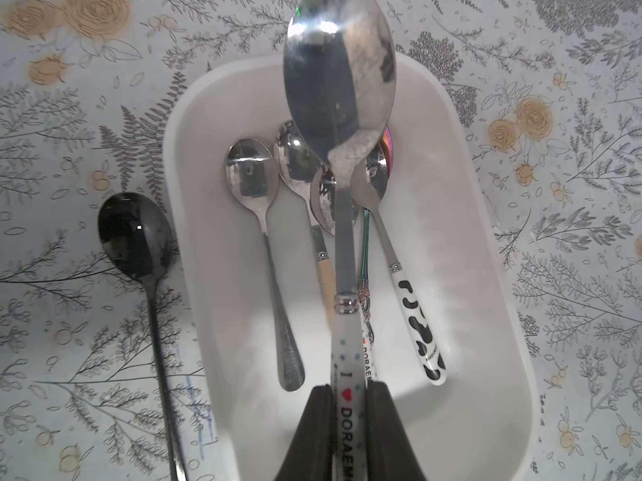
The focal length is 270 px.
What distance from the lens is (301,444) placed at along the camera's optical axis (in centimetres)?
6.6

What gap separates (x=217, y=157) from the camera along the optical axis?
17.5cm

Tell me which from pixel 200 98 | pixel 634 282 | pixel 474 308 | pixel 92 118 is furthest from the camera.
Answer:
pixel 634 282

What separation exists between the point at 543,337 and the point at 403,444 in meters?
0.223

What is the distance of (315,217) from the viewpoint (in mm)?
199

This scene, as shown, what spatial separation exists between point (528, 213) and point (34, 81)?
1.253 ft

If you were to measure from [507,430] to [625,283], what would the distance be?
19.5cm

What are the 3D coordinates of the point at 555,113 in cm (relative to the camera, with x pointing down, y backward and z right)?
(-11.3, -23.8, 22.3)

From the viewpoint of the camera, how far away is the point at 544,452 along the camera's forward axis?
7.81 inches

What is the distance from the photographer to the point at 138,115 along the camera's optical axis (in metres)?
0.205

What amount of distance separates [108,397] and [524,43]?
1.407 ft

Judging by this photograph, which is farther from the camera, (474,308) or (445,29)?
(445,29)

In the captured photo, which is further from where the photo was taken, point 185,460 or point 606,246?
point 606,246

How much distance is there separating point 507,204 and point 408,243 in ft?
0.328

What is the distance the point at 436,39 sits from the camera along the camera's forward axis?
0.236m

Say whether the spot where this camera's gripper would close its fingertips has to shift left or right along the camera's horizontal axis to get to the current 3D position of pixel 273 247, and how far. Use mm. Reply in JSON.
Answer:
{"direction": "left", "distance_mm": 42}

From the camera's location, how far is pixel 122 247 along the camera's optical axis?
178 millimetres

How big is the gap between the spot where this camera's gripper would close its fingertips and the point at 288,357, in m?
0.101

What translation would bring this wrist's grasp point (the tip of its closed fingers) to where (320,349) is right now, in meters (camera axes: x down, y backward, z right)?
(0.021, -0.097, -0.009)

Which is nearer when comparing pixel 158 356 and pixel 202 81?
pixel 202 81

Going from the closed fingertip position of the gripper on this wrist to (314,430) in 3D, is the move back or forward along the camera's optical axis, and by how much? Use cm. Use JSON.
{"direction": "back", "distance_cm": 2.5}

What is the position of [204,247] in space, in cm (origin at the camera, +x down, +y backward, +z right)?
(0.3, -14.6, -5.9)

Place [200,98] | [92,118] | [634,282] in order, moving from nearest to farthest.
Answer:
[200,98], [92,118], [634,282]

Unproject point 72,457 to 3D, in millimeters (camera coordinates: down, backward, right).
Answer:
(122, -176, -148)

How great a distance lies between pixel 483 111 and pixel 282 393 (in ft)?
0.889

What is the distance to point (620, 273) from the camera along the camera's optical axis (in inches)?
8.79

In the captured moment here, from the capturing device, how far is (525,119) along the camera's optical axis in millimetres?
234
